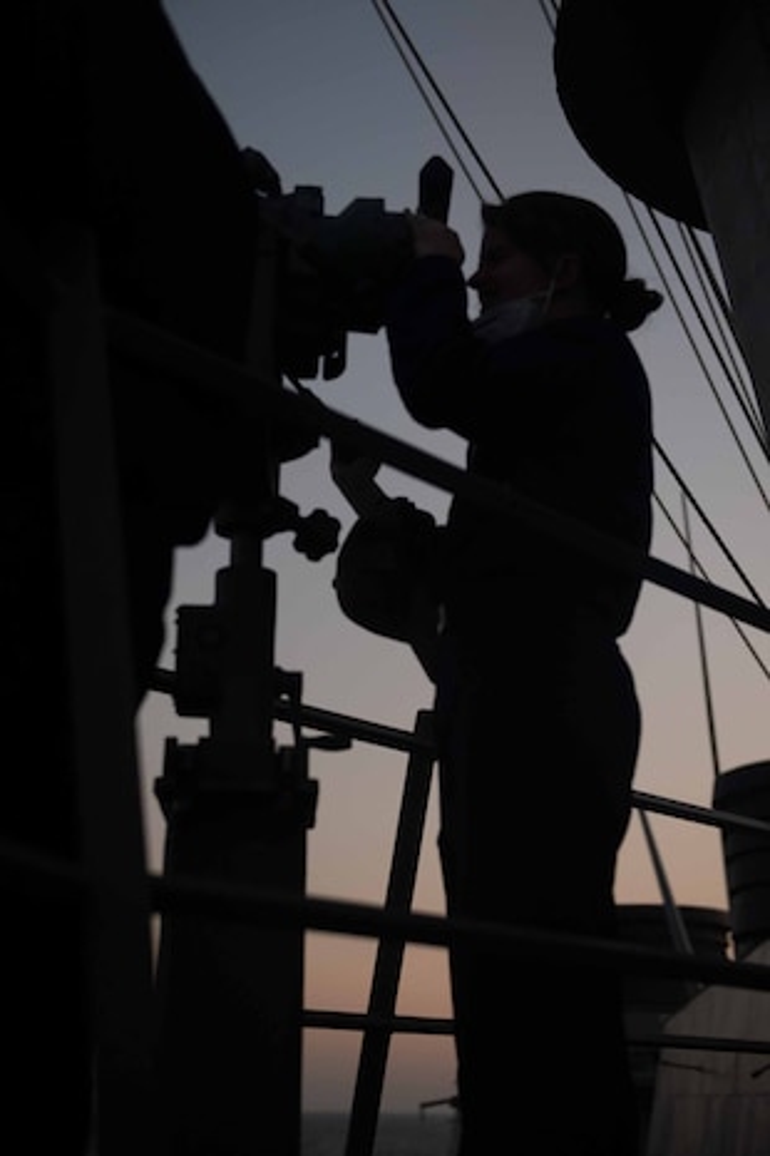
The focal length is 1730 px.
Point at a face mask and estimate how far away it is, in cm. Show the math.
Position in the image: (515, 316)
Edges: (475, 334), (555, 287)
Span in the image = sqrt((555 - 475)^2 + (334 - 287)^2) = 93 px
True span ≈ 14.5 cm
Distance from the camera = focal length * true span / span in the image = 1730 * 14.5 / 93 = 269.7 cm
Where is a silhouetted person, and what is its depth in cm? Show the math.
Position in the image: (537, 647)
Edges: (530, 192), (545, 1154)
Span in the image = sqrt((545 - 530)^2 + (1154 - 192)^2) = 962 px
True span ≈ 134.6 cm
Distance from the camera = focal length * true span / span in the image = 1730 * 134.6 / 962 = 242.1 cm
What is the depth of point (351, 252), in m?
2.42
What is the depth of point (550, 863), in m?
2.30
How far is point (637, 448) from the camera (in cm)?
260.8
